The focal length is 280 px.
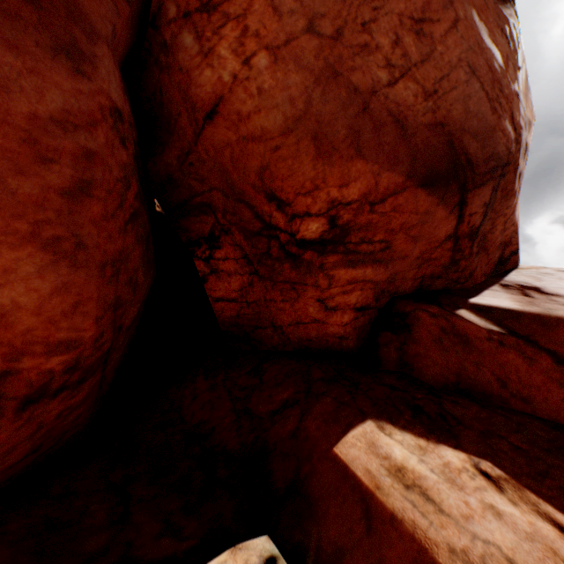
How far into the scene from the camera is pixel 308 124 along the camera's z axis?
5.02 meters

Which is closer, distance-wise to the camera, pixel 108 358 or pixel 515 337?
pixel 108 358

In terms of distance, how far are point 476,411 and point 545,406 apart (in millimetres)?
1364

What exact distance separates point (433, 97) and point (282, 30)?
10.3 feet

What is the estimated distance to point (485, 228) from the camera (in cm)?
737

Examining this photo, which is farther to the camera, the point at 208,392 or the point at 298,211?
the point at 208,392

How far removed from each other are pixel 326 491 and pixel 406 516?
106 centimetres

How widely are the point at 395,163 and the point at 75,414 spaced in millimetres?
6827

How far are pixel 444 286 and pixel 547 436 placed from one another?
3.70m

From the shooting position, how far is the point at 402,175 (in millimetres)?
5578

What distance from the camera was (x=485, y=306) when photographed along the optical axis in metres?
6.67

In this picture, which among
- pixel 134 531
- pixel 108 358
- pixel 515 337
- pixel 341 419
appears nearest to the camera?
pixel 134 531

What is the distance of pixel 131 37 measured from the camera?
14.2ft

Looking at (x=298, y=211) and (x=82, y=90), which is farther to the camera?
(x=298, y=211)

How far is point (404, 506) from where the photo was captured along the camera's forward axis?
3.78m

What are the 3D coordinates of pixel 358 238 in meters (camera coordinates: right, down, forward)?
(1.55, -0.89, 5.74)

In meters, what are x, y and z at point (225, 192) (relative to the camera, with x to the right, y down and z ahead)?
(-1.21, -1.91, 6.03)

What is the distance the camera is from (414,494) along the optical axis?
3.89 metres

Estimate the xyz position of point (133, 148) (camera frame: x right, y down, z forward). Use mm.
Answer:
(-2337, -2101, 4438)

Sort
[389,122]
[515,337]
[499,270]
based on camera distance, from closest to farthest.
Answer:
[389,122], [515,337], [499,270]

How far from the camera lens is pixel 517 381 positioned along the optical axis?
5508mm

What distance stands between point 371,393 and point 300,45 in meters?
6.39

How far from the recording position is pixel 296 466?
4426mm
